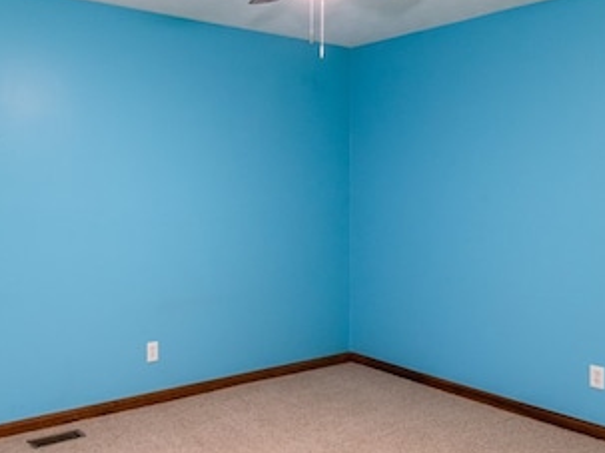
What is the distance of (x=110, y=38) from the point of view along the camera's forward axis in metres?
3.60

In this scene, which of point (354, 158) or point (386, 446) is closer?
point (386, 446)

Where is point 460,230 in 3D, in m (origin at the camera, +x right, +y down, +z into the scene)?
(0.98, 0.02, 4.35)

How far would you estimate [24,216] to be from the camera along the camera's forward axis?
3.33 metres

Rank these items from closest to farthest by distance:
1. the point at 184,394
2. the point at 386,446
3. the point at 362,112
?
the point at 386,446 < the point at 184,394 < the point at 362,112

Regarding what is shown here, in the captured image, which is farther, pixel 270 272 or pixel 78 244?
pixel 270 272

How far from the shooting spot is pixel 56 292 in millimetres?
3476

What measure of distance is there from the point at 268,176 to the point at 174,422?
1730 millimetres

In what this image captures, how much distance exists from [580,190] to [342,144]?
1.74 m

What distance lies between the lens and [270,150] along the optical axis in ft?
14.7

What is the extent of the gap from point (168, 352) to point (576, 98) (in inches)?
108

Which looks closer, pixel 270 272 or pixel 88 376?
pixel 88 376

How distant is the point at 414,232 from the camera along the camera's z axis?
4.61 m

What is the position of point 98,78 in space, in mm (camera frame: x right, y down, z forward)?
(-1156, -840, 3567)

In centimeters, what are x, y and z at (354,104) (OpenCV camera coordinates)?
(37, -92, 497)

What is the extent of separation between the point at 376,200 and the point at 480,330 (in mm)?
1153

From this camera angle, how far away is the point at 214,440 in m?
3.41

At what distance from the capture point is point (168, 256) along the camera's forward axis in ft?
13.0

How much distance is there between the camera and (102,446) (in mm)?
3247

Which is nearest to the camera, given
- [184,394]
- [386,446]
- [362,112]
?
[386,446]

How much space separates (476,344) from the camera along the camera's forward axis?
14.1ft

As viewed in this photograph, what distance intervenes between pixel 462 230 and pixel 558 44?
1.23 metres

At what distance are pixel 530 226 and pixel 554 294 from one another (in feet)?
1.31
